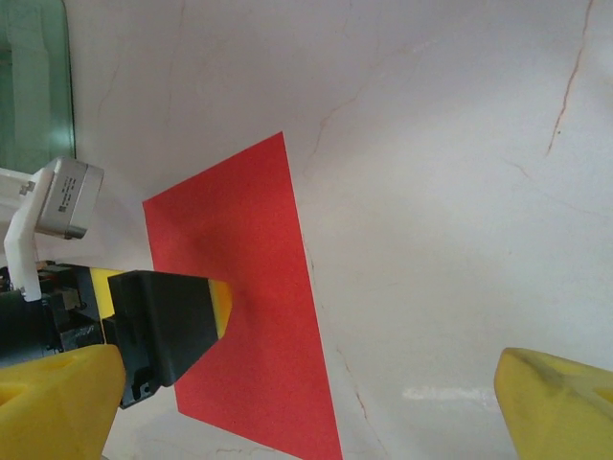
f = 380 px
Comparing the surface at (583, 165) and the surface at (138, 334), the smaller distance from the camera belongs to the surface at (583, 165).
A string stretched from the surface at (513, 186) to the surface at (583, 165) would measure 0.8 inches.
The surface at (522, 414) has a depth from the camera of 3.3 inches.
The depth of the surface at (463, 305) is 6.0 inches.
